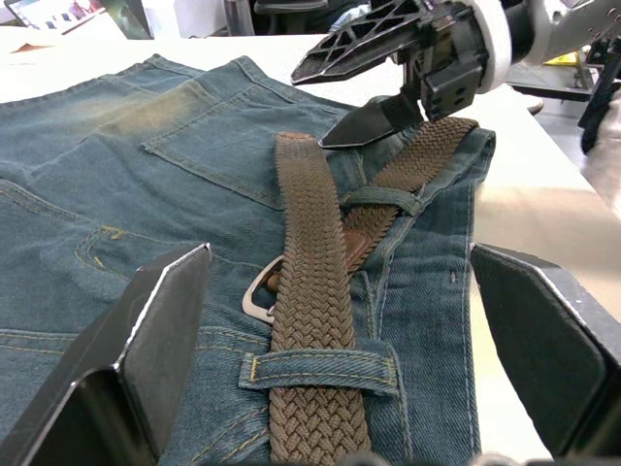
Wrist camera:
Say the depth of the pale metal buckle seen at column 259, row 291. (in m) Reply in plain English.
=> The pale metal buckle seen at column 259, row 291 lies at roughly 0.197 m from the camera.
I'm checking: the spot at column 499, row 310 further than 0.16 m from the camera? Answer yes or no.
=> No
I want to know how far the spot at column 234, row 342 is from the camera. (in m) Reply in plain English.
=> Seen from the camera, the spot at column 234, row 342 lies at a depth of 0.171 m.
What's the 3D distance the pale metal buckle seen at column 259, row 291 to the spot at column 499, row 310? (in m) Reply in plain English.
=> Measured point to point, the pale metal buckle seen at column 259, row 291 and the spot at column 499, row 310 are 0.129 m apart.
